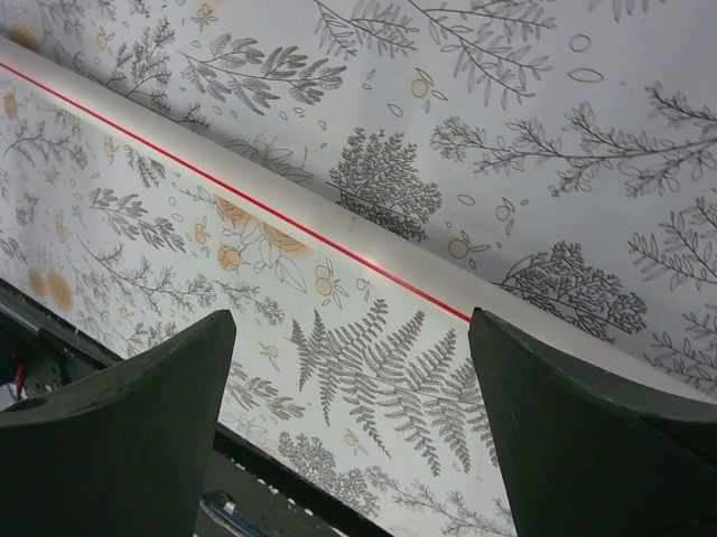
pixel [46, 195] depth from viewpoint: 36.8 centimetres
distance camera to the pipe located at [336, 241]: 20.3 centimetres
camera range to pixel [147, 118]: 25.4 centimetres
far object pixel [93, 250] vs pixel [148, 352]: pixel [93, 250]
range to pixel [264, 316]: 27.6 centimetres
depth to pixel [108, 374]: 9.2 centimetres
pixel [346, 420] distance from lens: 26.6 centimetres
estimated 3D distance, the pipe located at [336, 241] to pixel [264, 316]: 9.7 centimetres
